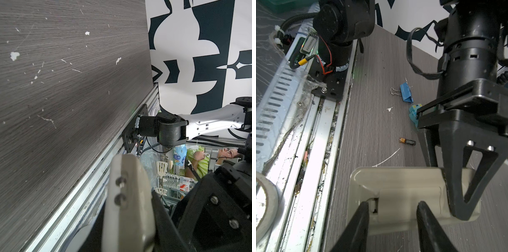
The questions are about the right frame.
Where is the remote control located at column 398, row 183 left-right relative to the gripper fingers, and how far?
=> Right: 0.5 cm
If we only count the gripper's forward direction, how far is the remote control located at column 398, row 183 from the fingertips?
=> Approx. 2.2 cm
What distance is the battery located at column 407, row 142 from the robot's fingertips?
=> Approx. 24.2 cm
